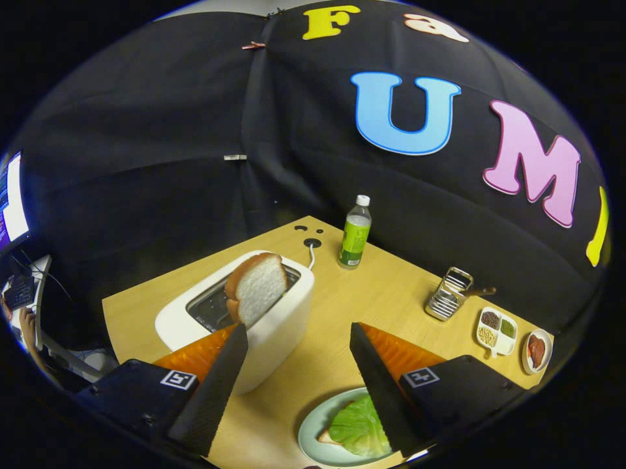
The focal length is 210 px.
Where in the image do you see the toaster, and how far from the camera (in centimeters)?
(280, 327), 21.6 centimeters

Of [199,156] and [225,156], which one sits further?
[225,156]

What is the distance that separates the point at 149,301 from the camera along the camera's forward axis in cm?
37.5

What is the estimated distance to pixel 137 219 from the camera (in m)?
0.58

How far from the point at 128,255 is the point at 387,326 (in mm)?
891

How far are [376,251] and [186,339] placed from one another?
0.61 m

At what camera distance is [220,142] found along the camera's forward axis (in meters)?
0.72

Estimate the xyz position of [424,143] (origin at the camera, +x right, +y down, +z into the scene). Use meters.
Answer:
(0.317, -0.298, 0.496)

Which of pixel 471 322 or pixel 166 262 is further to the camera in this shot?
pixel 166 262

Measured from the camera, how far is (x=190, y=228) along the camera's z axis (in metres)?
0.77

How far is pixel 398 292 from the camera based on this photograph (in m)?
0.50

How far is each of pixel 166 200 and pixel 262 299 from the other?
0.69m

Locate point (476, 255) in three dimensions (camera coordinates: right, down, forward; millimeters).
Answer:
(495, 63, 504)

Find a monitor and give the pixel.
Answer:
[7,208]

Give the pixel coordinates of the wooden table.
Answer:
(336,305)

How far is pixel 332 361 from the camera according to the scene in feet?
1.02

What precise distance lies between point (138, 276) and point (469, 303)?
115.9 cm

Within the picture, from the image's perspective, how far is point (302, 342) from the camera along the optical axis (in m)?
0.35

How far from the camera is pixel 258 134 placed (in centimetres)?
79.3

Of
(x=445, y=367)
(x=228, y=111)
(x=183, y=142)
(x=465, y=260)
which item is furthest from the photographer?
(x=228, y=111)
